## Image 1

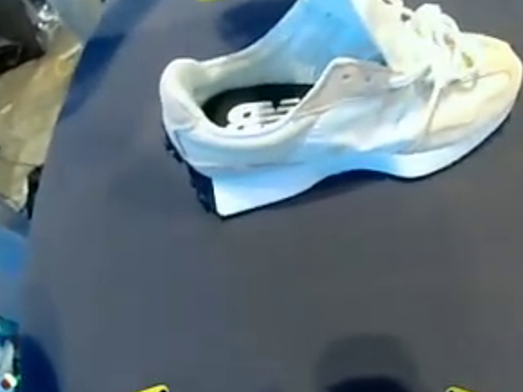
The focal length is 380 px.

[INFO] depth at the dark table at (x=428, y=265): 25.0 cm
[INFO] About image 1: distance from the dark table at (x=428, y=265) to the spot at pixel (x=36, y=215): 40.6 cm
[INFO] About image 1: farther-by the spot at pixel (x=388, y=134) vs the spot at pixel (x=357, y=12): 6.9 cm
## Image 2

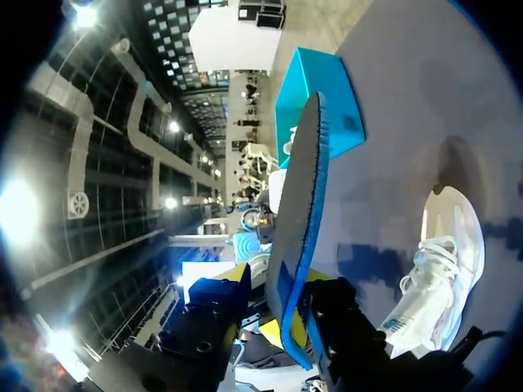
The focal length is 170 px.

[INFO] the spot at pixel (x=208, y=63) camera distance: 407.3 cm
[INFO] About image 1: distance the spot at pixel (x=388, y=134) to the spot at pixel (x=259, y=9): 27.2 cm
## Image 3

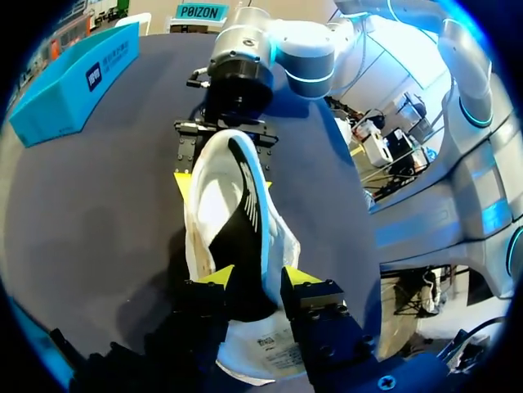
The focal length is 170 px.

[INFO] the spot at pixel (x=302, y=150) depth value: 33.4 cm
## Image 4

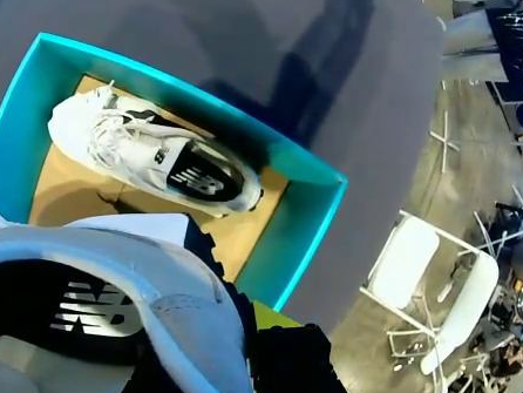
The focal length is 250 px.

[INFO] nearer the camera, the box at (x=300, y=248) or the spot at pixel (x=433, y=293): the box at (x=300, y=248)
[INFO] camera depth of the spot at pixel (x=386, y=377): 169.6 cm
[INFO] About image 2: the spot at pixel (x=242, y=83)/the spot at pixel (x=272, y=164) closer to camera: the spot at pixel (x=272, y=164)
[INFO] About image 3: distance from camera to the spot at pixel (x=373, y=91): 168.9 cm
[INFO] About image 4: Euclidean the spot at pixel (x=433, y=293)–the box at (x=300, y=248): 217.1 cm
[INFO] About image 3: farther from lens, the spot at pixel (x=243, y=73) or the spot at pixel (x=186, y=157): the spot at pixel (x=186, y=157)
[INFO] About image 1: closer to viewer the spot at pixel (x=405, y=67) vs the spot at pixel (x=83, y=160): the spot at pixel (x=405, y=67)
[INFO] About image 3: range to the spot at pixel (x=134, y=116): 23.5 cm
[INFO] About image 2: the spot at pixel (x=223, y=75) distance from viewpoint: 540.5 cm
